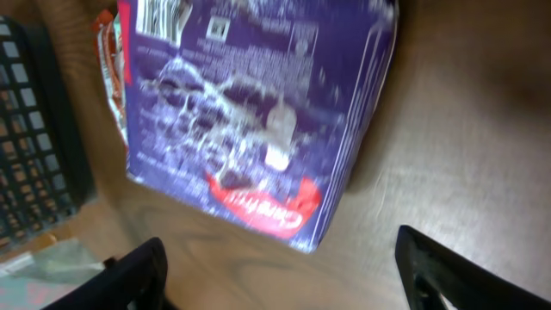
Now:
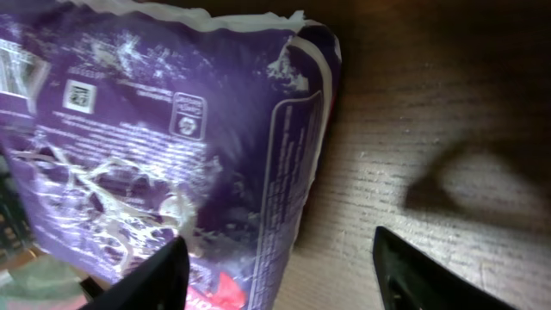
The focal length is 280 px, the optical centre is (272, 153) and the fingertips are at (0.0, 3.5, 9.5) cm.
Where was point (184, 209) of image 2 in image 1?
[286, 116]
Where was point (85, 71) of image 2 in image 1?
[224, 11]
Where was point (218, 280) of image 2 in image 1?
[299, 185]
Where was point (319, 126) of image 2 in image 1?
[391, 55]
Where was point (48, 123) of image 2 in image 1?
[191, 49]
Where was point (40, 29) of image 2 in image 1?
out of view
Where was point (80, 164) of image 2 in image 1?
[213, 78]
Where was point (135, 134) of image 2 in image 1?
[259, 55]
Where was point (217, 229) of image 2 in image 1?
[312, 131]
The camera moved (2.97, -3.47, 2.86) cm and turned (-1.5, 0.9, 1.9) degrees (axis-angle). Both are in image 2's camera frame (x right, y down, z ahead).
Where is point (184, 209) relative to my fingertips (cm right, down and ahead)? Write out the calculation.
Match in image 1: (286, 116)
Lens distortion: small
Corrected for the turn = (286, 116) rotated by (1.5, -0.9, -1.9) degrees = (280, 108)
Disparity in y = 108 - 209 = -101 px
Pixels from centre = 108 - 153 = -45 px
Depth = (focal length · move down - pixels from centre · move ahead) / disparity = (280 · (-3.47) - (-45) · 2.86) / (-101) = (-971.6 - (-128.7)) / (-101) = -842.9 / (-101) = 8.3 cm
Right of the camera = (x - centre x) · depth / focal length = (184 - 272) · 8.3 / 280 = -2.6 cm
Down from the camera = (y - centre y) · depth / focal length = (209 - 153) · 8.3 / 280 = 1.7 cm
From the fingertips = (right, down, depth) - fingertips = (-2.6, 1.7, 8.3) - (0.0, 3.5, 9.5) = (-2.6, -1.8, -1.2) cm
Between the fingers? no
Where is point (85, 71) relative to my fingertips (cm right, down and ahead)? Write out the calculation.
Match in image 1: (224, 11)
Lens distortion: small
Corrected for the turn = (224, 11) rotated by (1.5, -0.9, -1.9) degrees = (214, 3)
Disparity in x = 214 - 85 = 129 px
Pixels from centre = 214 - 272 = -58 px
Depth = (focal length · move right - pixels from centre · move ahead) / disparity = (280 · 2.97 - (-58) · 2.86) / 129 = (831.6 - (-165.88)) / 129 = 997.48 / 129 = 7.7 cm
Right of the camera = (x - centre x) · depth / focal length = (85 - 272) · 7.7 / 280 = -5.1 cm
Down from the camera = (y - centre y) · depth / focal length = (71 - 153) · 7.7 / 280 = -2.3 cm
From the fingertips = (right, down, depth) - fingertips = (-5.1, -2.3, 7.7) - (0.0, 3.5, 9.5) = (-5.1, -5.8, -1.8) cm
Between the fingers? no
